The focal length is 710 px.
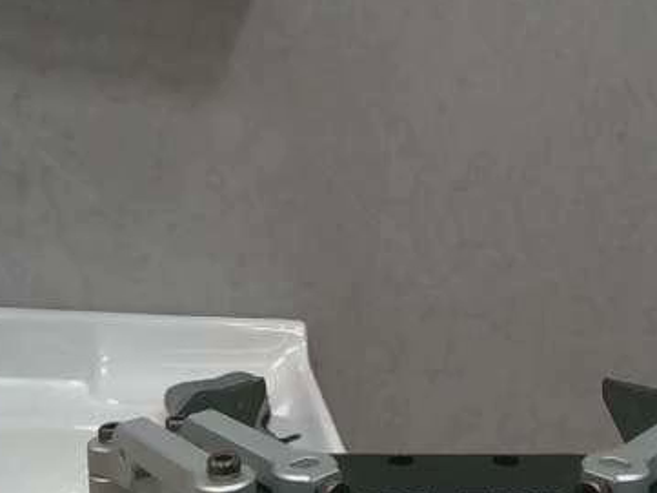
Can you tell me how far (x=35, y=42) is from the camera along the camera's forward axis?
729mm

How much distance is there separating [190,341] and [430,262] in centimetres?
29.4

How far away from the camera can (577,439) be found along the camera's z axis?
951mm

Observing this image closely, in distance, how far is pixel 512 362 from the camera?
35.80 inches

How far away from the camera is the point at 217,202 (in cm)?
79.7

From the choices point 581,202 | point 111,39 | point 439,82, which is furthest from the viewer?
point 581,202

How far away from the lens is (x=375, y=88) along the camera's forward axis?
0.801 meters

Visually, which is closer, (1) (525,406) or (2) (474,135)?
(2) (474,135)

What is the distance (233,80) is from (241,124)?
0.047 meters

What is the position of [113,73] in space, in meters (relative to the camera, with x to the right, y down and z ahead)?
(-0.219, -0.178, 0.749)

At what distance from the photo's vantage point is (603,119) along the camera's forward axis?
86.2 cm

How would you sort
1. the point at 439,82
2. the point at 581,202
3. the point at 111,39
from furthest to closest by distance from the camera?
the point at 581,202 → the point at 439,82 → the point at 111,39

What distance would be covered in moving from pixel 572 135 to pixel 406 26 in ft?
0.825

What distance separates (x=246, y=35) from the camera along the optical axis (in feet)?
2.507

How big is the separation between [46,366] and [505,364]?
1.770 ft

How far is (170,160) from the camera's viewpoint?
778mm

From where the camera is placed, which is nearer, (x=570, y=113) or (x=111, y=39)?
(x=111, y=39)

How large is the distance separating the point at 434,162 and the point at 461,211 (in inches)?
2.78

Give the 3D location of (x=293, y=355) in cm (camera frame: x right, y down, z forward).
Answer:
(-3.6, 12.0, 78.8)

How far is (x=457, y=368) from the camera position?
2.943ft

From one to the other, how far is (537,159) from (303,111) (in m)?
0.297

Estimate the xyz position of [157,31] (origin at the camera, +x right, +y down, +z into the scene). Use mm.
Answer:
(-175, -223, 747)

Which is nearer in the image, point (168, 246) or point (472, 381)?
point (168, 246)
